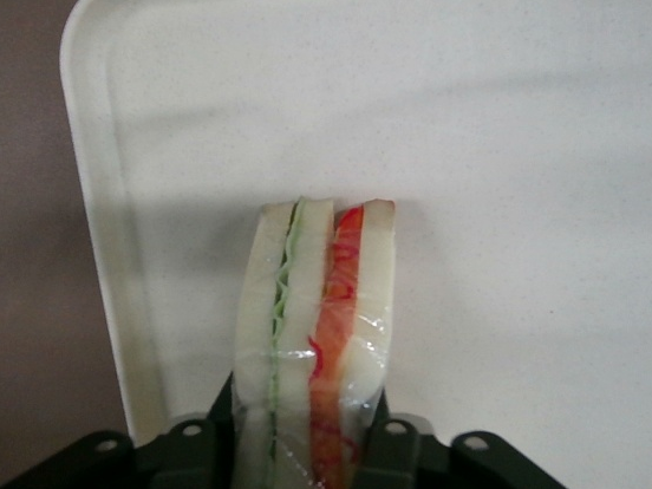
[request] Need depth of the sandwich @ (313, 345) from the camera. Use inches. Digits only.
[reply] 5
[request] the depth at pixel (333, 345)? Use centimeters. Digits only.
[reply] 13
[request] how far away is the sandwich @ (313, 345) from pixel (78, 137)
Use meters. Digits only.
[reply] 0.12
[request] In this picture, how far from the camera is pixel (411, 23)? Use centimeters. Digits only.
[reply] 17
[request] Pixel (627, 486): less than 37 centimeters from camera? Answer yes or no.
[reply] yes
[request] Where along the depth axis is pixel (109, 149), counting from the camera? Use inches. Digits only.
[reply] 7
